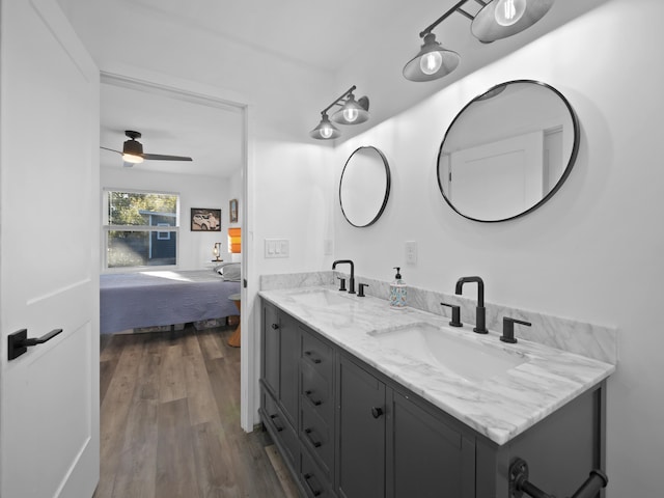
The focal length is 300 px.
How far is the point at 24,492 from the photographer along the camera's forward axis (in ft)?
3.18

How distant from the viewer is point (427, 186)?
1.52m

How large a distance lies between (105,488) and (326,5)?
107 inches

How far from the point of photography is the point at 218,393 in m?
2.46

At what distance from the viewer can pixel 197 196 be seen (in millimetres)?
6004

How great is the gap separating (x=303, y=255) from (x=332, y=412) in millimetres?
1194

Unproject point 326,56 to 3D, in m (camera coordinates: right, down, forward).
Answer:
(-0.04, -1.30, 2.06)

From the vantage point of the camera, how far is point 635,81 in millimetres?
861

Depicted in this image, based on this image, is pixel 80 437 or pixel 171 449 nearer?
pixel 80 437

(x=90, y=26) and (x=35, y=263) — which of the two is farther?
(x=90, y=26)

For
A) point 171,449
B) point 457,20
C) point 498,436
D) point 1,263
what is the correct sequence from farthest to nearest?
point 171,449
point 457,20
point 1,263
point 498,436

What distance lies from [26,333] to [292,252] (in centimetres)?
139

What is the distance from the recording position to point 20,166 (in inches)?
37.7

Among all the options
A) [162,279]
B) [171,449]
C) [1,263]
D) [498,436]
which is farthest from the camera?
[162,279]

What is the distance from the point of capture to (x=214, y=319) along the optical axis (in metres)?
3.99

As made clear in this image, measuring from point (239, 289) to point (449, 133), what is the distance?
3.36m

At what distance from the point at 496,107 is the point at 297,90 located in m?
1.41

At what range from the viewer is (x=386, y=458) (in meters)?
0.89

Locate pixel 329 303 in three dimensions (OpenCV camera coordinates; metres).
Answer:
(-0.02, 0.36, 1.99)

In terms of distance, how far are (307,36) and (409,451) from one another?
2.16m

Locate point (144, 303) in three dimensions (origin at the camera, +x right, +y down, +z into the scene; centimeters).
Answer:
(-216, 63, 351)

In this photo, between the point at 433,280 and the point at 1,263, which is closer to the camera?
the point at 1,263

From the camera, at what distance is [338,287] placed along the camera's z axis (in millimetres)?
2131
